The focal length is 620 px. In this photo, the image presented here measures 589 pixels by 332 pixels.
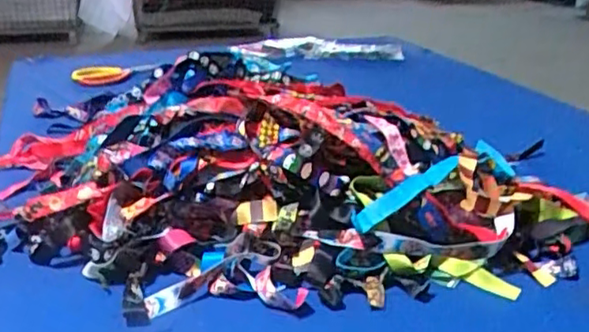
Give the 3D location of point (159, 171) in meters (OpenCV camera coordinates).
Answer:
(-0.140, 0.006, 0.640)

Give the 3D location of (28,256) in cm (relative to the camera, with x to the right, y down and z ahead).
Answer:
(-28.1, 9.5, 64.6)

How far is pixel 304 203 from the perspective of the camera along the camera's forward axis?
62.7cm

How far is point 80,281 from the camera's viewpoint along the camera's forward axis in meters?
0.607

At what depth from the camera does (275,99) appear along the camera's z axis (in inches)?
26.87

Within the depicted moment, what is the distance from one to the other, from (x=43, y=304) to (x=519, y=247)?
0.486 metres

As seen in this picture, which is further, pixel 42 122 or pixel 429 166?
pixel 42 122

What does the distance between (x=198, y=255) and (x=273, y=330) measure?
11.8 cm

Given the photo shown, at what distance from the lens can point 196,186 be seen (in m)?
0.646

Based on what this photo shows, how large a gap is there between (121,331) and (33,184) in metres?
0.334

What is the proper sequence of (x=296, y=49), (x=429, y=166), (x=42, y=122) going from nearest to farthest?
1. (x=429, y=166)
2. (x=42, y=122)
3. (x=296, y=49)

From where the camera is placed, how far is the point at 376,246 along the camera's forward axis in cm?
61.6

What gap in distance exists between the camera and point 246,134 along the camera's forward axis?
0.658 meters

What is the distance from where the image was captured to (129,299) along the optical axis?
56.0 cm

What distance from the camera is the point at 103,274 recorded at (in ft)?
1.975

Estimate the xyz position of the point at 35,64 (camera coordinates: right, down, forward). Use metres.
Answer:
(-0.550, -0.215, 1.300)

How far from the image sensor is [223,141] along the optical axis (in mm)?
654

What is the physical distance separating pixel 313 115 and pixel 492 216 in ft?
0.725

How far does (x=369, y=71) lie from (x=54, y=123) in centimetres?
69.2

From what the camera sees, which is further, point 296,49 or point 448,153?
point 296,49

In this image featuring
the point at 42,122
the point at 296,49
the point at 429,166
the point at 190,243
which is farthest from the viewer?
the point at 296,49

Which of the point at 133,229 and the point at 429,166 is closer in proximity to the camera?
the point at 133,229

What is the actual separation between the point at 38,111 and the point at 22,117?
4.7 centimetres
